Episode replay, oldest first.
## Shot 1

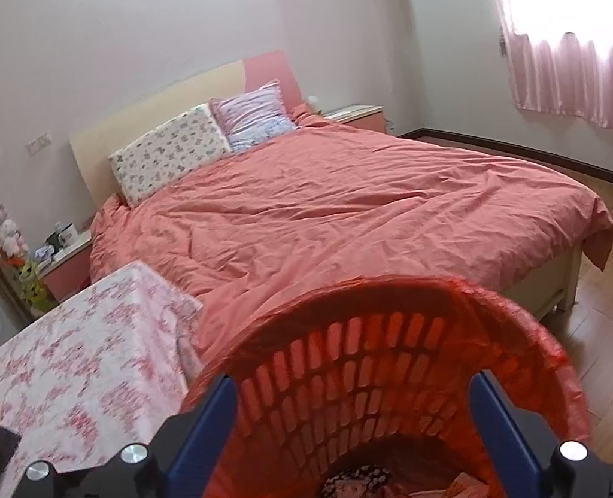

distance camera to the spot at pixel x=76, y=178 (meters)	1.99
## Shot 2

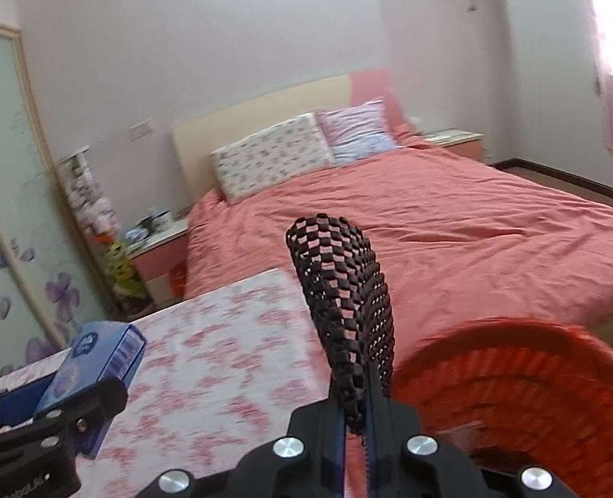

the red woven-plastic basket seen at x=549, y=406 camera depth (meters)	0.33
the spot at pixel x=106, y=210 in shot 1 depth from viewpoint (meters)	1.79
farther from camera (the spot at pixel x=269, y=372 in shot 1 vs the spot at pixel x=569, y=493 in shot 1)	spot at pixel x=269, y=372 in shot 1
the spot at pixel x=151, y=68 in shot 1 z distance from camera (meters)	1.99
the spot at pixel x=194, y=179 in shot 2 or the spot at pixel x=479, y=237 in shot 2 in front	spot at pixel x=479, y=237 in shot 2
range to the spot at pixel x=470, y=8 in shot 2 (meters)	2.31
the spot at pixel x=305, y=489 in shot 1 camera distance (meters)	0.34
